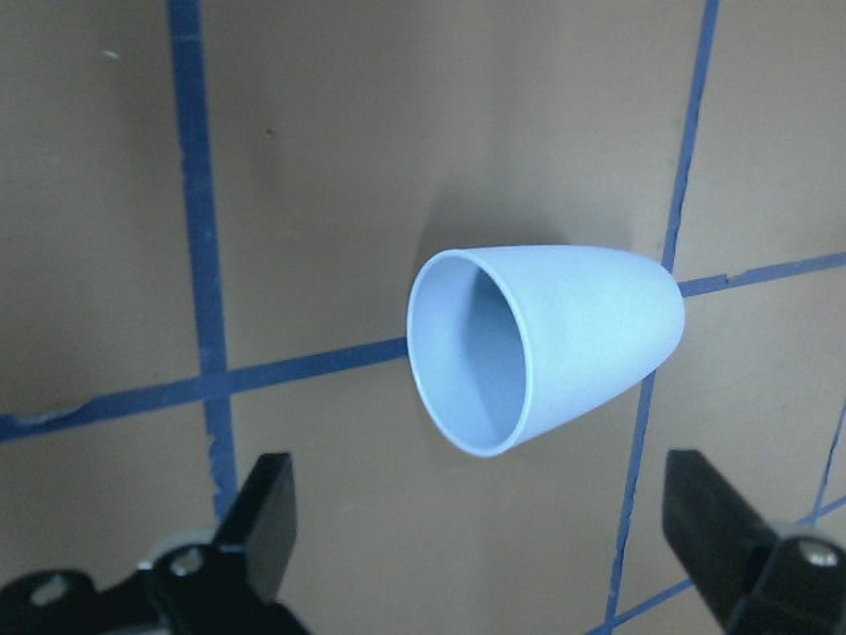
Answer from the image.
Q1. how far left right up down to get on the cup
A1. About 0.8 inches right and 0.9 inches up.

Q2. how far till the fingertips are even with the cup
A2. Approximately 2.1 inches.

